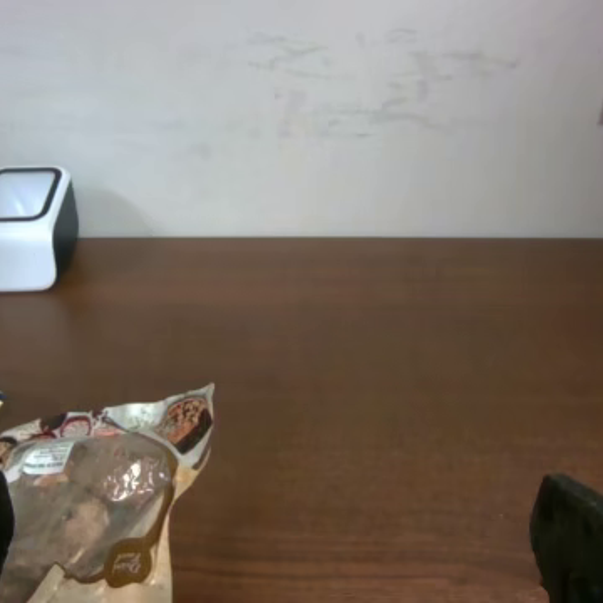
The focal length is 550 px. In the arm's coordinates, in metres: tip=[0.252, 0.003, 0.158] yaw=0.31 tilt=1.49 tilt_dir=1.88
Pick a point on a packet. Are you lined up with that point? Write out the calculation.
Packet: at (101, 468)
Going straight down, the gripper lands: below the image
Gap right in the image ~ -0.092 m
Gap up in the image ~ 0.140 m
Image right, in the arm's axes = (cos(yaw), sin(yaw)) = (cos(0.31), sin(0.31)) = (0.952, 0.305)
Image up, in the arm's axes = (-sin(yaw), cos(yaw)) = (-0.305, 0.952)
Move = gap right * image right + gap up * image up = -0.092 * (0.952, 0.305) + 0.140 * (-0.305, 0.952) = (-0.130, 0.105) m
New position = tip + move = (0.252, 0.003) + (-0.130, 0.105) = (0.122, 0.108) m
Distance to move = sqrt((-0.130)**2 + 0.105**2) = 0.167 m
Lined up (within 0.02 m)? 0.167 >= 0.02, so no
